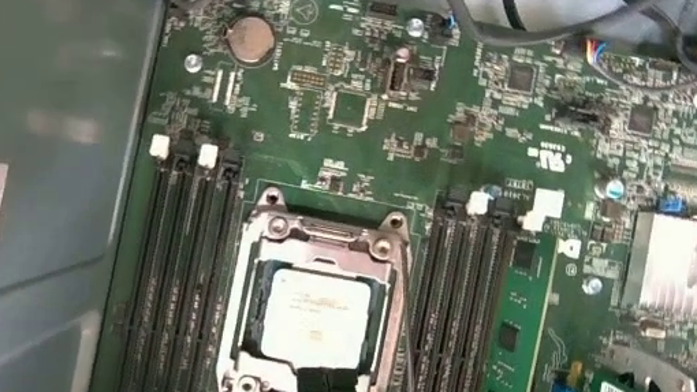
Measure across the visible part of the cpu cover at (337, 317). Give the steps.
True size ≈ 7.7 cm
Endpoints: (228, 298), (400, 328)
Apparent size = √((400 − 228)² + (328 − 298)²) = 175 px
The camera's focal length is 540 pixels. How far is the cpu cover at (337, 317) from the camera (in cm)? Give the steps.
Depth = focal length × true size / apparent size = 540 × 7.7 / 175 = 23.8 cm
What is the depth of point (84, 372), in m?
0.235
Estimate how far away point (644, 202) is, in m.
0.244
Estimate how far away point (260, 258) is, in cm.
23.4
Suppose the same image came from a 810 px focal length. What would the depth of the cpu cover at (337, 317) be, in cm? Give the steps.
Depth = focal length × true size / apparent size = 810 × 7.7 / 175 = 35.6 cm
